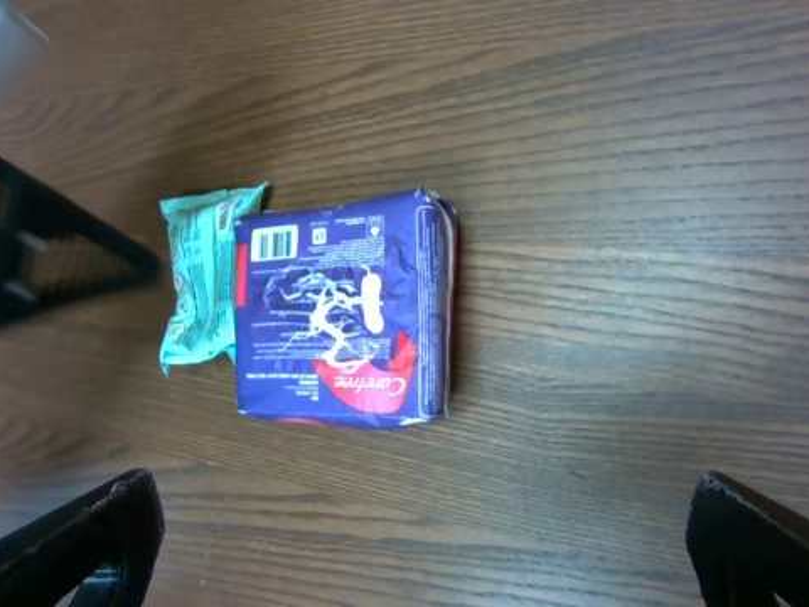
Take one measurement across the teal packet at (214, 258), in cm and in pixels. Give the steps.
Physical size ≈ 11.7 cm
Endpoints: (214, 191), (214, 356)
Size in pixels = 356 − 191 = 165 px
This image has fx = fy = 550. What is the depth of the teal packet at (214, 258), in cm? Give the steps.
Distance = focal length × physical size ÷ size in pixels = 550 × 11.7 ÷ 165 = 39.0 cm
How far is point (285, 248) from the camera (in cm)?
30.8
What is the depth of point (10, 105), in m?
0.512
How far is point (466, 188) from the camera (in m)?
0.331
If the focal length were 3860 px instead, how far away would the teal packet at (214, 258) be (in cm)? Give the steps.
Distance = focal length × physical size ÷ size in pixels = 3860 × 11.7 ÷ 165 = 273.7 cm
